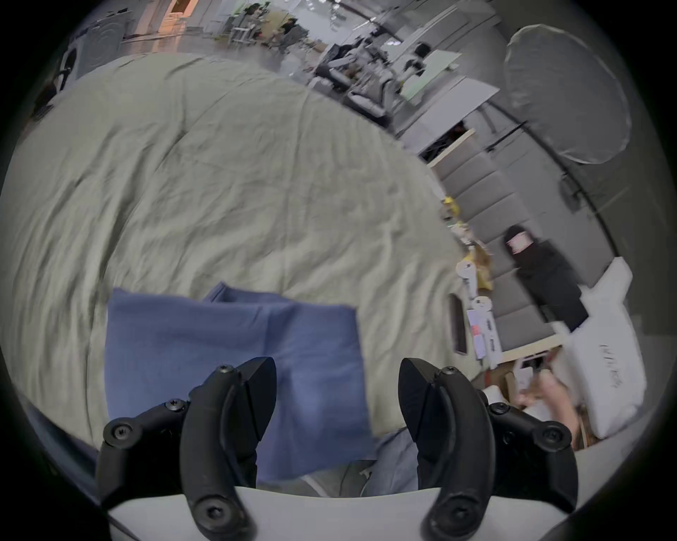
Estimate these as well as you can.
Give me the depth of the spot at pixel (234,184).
239 millimeters or so.
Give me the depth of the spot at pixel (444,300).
478 millimeters or so.
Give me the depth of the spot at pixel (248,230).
229 millimeters or so.
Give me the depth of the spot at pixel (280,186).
289 millimeters or so.
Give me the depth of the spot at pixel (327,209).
334 millimeters or so.
